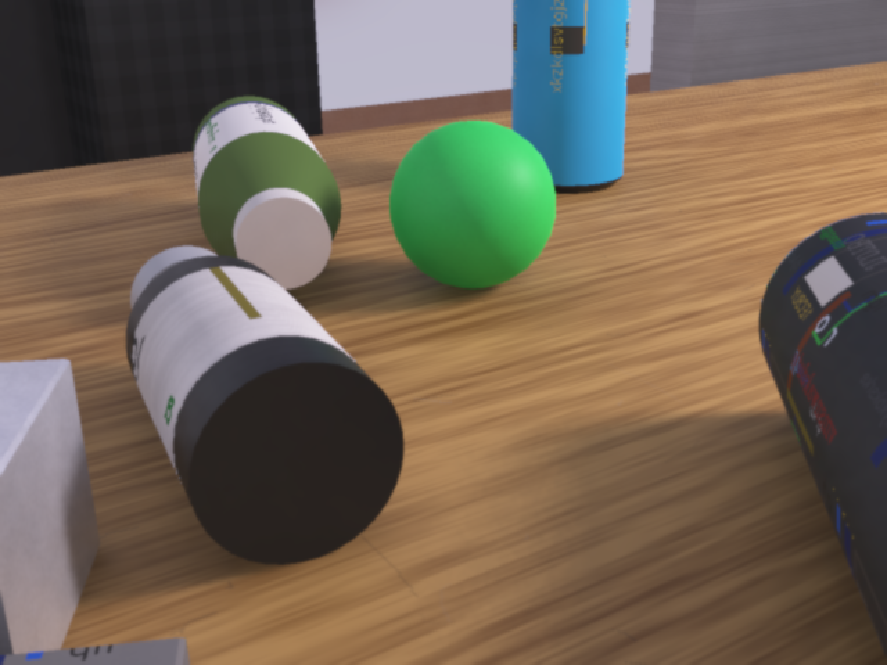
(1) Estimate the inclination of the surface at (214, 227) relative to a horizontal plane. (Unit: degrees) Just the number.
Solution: 84
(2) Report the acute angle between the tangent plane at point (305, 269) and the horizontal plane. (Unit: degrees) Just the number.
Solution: 90
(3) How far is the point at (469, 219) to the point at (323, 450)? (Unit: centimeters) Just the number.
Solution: 14.3
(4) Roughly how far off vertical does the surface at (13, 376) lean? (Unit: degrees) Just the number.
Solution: 90
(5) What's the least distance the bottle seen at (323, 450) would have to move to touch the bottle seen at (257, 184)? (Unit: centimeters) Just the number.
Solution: 3.0
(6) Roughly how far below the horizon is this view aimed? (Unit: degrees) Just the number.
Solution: 21
